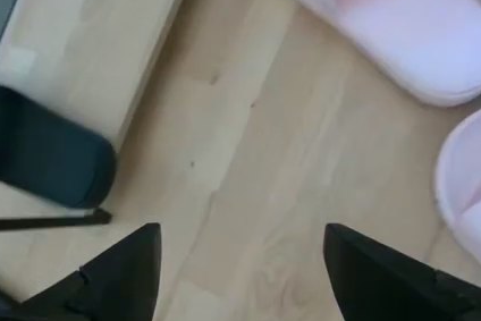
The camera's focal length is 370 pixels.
- To back off from the shelved pink slide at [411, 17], should the gripper slide right or left?
- left
- What's the vertical direction in the image for the gripper to approach the shelved pink slide?
- up
- Does a forward translation of 40 centimetres leave the gripper's fingertips short of the point level with the shelved pink slide?
- no
